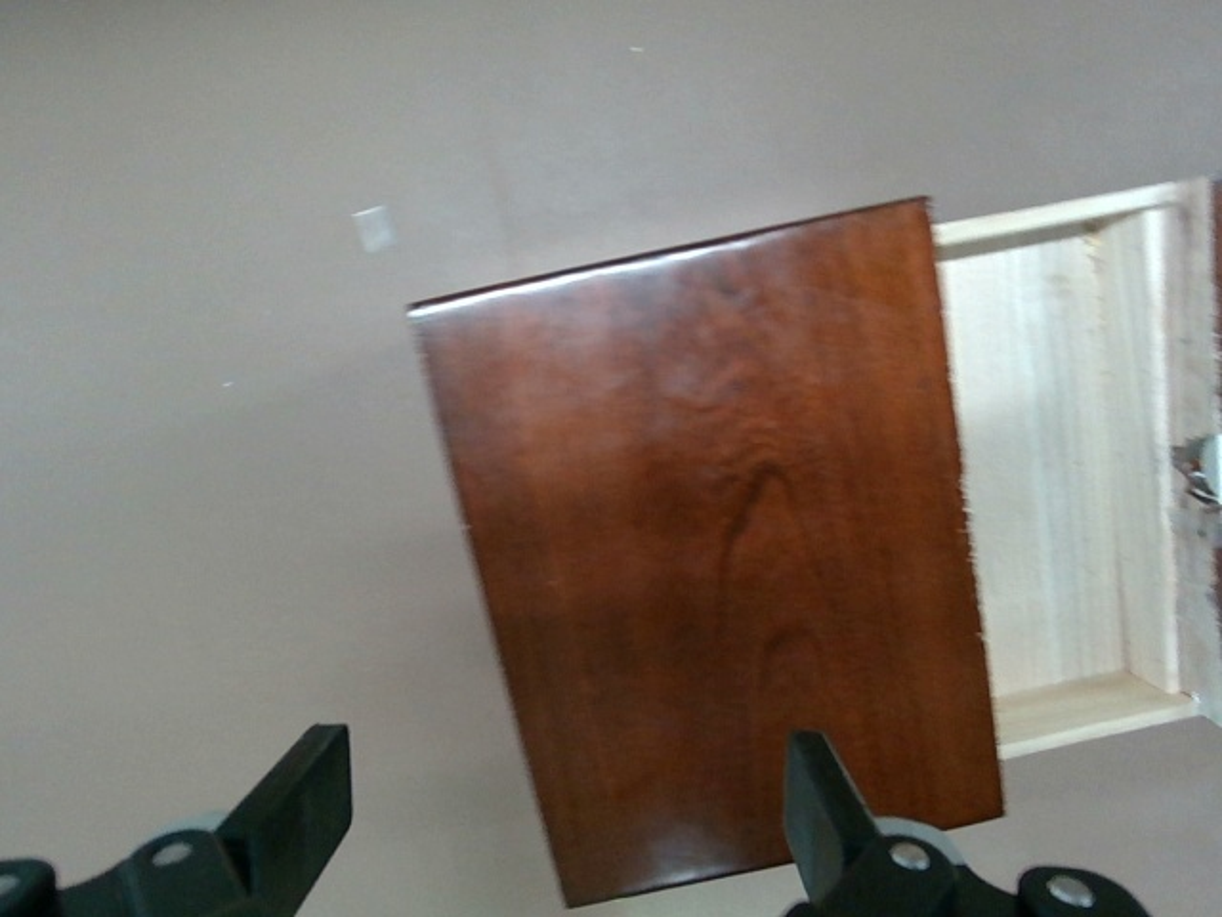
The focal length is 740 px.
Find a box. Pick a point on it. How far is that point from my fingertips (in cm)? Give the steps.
Where the fingertips would meet: pixel (570, 746), depth ≈ 16.4 cm
Box: pixel (707, 533), depth ≈ 37.7 cm
Forward = object depth - fingertip depth = 37.7 - 16.4 = 21.3 cm
Right of the fingertips ≈ 5.6 cm
Down from the fingertips ≈ -2.8 cm
Straight-line distance = √(forward² + right² + down²) = √(21.3² + 5.6² + (-2.8)²) = 22.2 cm
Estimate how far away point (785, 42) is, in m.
0.53
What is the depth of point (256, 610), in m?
0.59
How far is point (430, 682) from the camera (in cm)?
60.7
